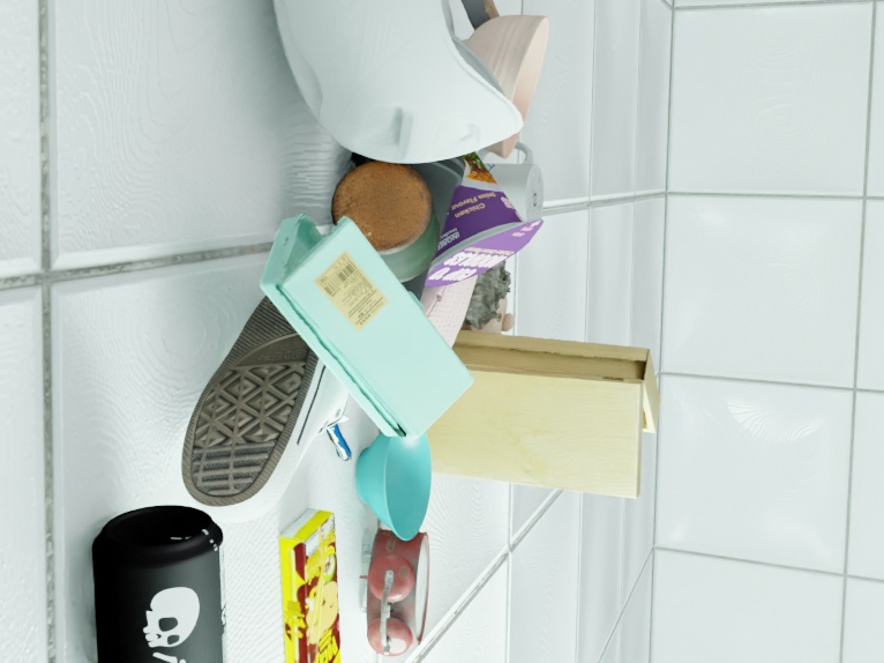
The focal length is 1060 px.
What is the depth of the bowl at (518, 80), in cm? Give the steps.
Opposite edges: (507, 15), (506, 158)
Real size across the view ≈ 14.5 cm
Size in the image = √((507 − 506)² + (158 − 15)²) = 143 px
Distance = focal length × real size ÷ size in the image = 1060 × 14.5 ÷ 143 = 107.5 cm
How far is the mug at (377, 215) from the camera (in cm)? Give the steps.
Opposite edges: (341, 177), (431, 258)
Real size across the view ≈ 10.0 cm
Size in the image = √((431 − 341)² + (258 − 177)²) = 121 px
Distance = focal length × real size ÷ size in the image = 1060 × 10.0 ÷ 121 = 87.6 cm
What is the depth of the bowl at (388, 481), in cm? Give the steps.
Opposite edges: (400, 436), (400, 539)
Real size across the view ≈ 10.2 cm
Size in the image = 539 − 436 = 103 px
Distance = focal length × real size ÷ size in the image = 1060 × 10.2 ÷ 103 = 105.0 cm
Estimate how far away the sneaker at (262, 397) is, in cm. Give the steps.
Opposite edges: (310, 348), (192, 498)
Real size across the view ≈ 14.5 cm
Size in the image = √((310 − 192)² + (498 − 348)²) = 191 px
Distance = focal length × real size ÷ size in the image = 1060 × 14.5 ÷ 191 = 80.5 cm
